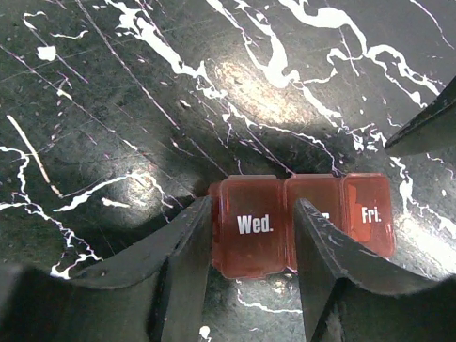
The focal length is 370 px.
Measured against the claw, the pill case at (368, 220) lies right.
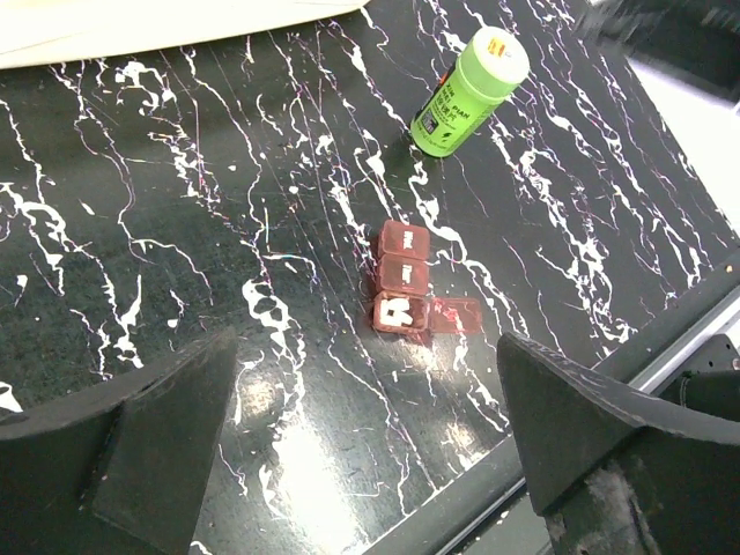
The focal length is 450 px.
Measured against the claw, the containers at (404, 272) lies right.
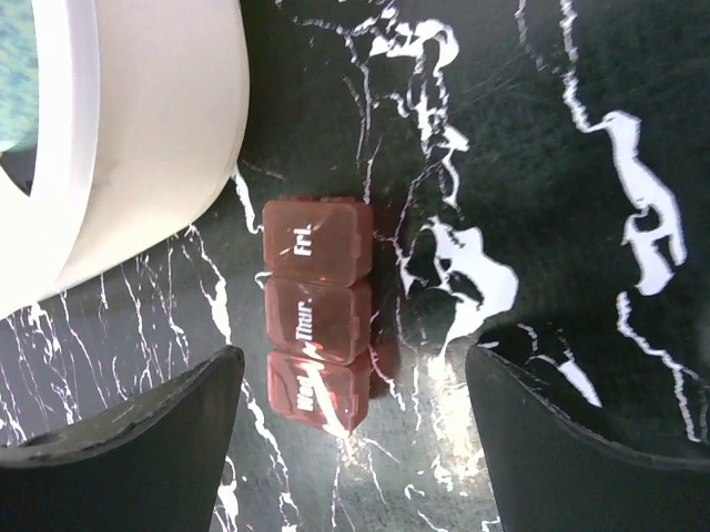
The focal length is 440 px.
Measured against the claw, the white tray at (144, 166) lies left.
